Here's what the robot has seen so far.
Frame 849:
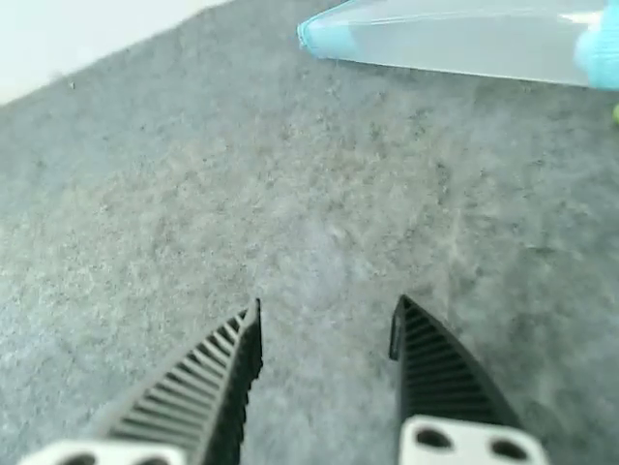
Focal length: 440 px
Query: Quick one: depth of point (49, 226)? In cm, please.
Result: 31.7 cm.
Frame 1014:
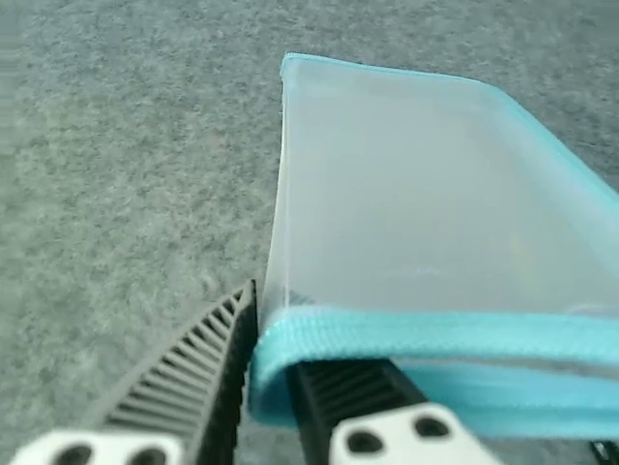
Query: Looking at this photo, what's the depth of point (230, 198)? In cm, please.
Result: 24.5 cm.
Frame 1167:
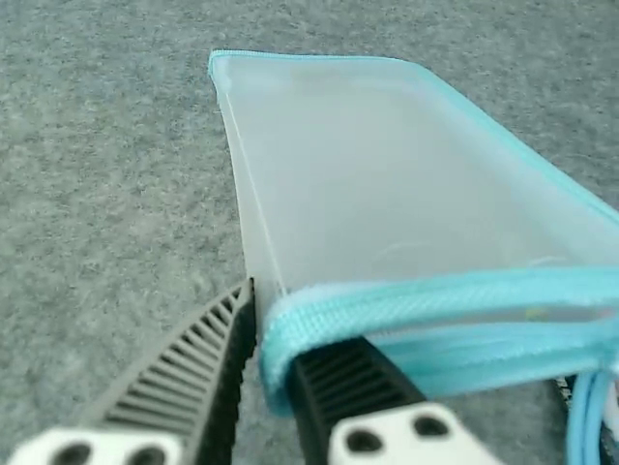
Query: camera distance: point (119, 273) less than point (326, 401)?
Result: No.
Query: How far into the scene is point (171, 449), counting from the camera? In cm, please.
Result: 7.0 cm.
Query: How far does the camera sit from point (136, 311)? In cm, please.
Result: 21.7 cm.
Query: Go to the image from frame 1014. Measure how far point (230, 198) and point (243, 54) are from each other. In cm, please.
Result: 12.5 cm.
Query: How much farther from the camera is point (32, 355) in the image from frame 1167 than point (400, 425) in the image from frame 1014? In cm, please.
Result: 12.8 cm.
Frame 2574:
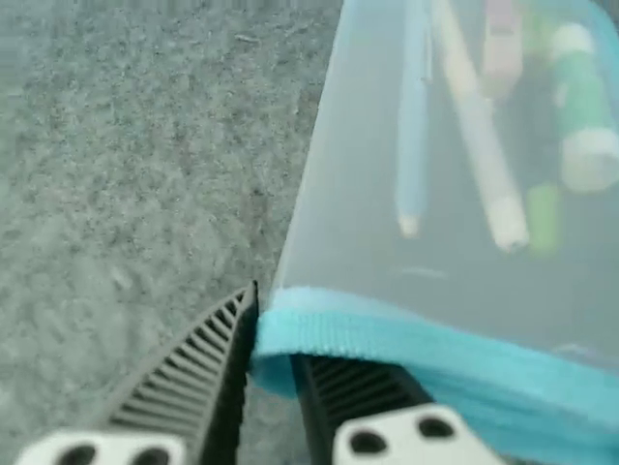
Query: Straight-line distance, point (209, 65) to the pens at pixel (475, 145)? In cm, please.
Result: 14.1 cm.
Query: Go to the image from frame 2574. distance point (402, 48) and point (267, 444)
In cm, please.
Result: 16.8 cm.
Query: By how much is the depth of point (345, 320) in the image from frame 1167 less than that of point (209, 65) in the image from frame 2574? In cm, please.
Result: 12.6 cm.
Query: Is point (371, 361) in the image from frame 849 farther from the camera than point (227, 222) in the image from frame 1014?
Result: No.
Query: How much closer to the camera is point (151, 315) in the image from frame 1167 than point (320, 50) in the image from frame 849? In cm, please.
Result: 7.7 cm.
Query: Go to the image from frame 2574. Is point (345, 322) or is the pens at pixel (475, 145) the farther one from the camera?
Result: The pens at pixel (475, 145).
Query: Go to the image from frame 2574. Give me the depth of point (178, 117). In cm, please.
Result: 21.8 cm.
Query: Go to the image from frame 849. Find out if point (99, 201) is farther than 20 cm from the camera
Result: Yes.
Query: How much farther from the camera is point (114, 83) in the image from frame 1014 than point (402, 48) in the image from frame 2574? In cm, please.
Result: 9.6 cm.
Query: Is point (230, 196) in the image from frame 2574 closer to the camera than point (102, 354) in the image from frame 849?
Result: Yes.
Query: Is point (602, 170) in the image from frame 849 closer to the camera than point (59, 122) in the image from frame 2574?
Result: Yes.
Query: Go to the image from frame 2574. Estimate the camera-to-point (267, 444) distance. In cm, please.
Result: 15.7 cm.
